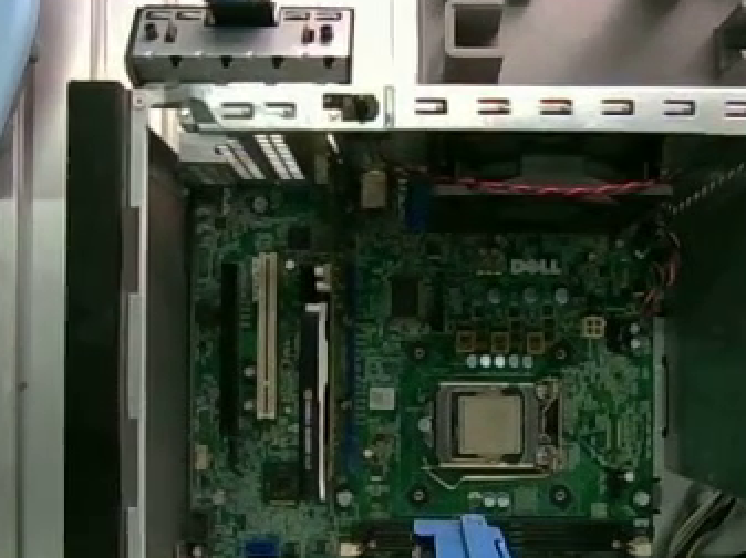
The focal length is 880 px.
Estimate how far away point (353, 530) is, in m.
0.457
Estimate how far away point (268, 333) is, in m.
0.449
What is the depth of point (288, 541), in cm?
45.9
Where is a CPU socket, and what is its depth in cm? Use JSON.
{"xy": [496, 428], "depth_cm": 45.8}
